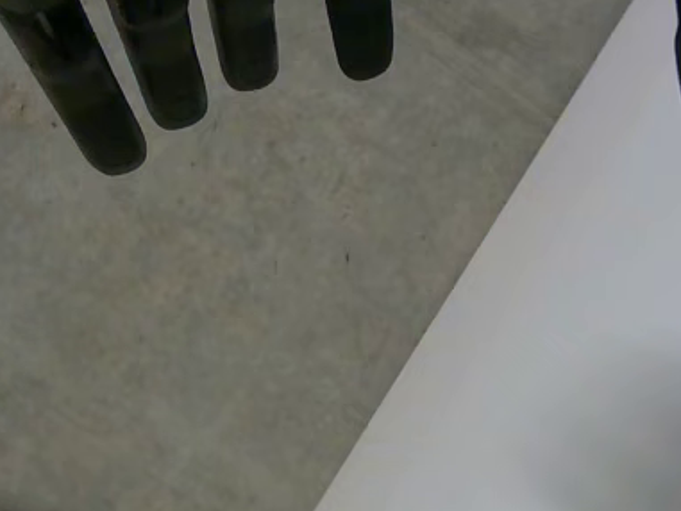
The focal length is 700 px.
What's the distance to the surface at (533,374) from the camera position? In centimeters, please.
Roughly 42.6 cm.
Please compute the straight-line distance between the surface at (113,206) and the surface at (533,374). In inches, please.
~15.3 in
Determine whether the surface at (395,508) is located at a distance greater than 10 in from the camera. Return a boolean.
true
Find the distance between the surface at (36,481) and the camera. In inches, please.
24.7 in from the camera.
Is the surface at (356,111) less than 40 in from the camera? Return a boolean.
true
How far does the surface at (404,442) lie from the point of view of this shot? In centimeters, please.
The surface at (404,442) sits about 53.7 cm away.
